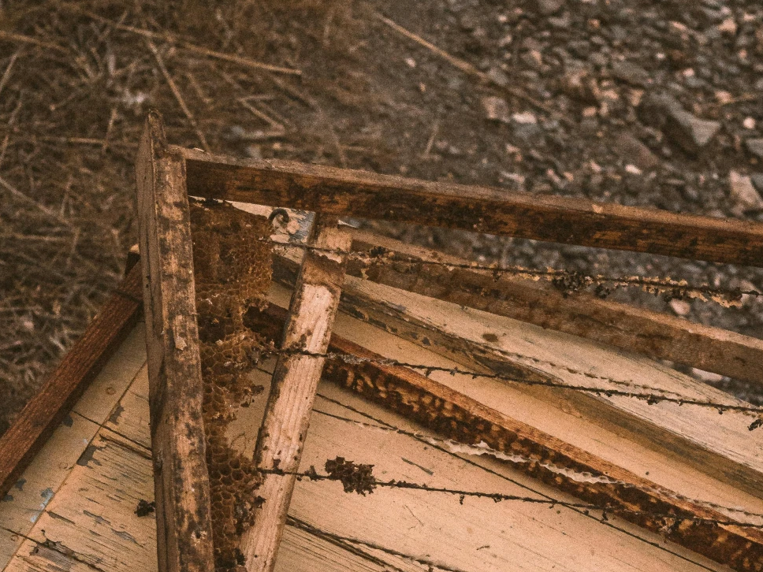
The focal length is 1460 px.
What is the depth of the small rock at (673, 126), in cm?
453.1
